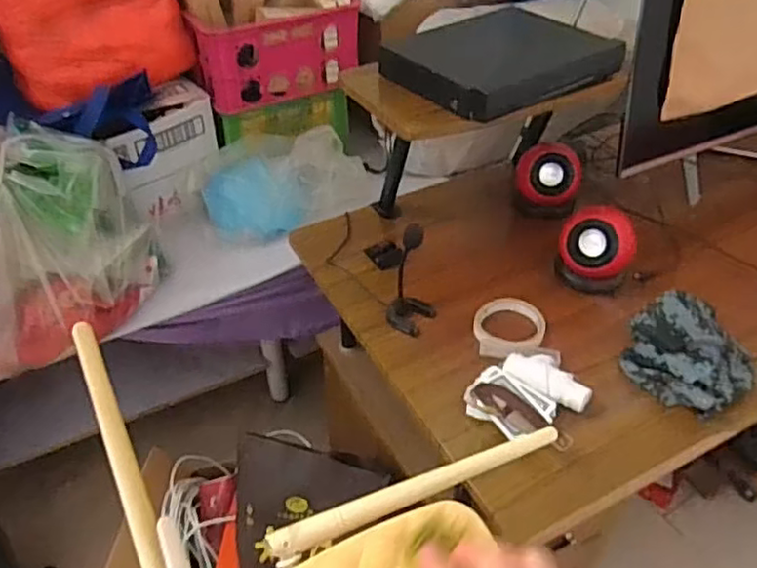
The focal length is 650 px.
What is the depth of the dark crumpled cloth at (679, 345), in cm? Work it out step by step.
Edge pixels: (644, 306), (725, 409)
Real span ≈ 16.4 cm
Apparent span = √((725 - 644)² + (409 - 306)²) = 131 px
Distance from the camera = focal length · real span / apparent span = 650 · 16.4 / 131 = 81.4 cm
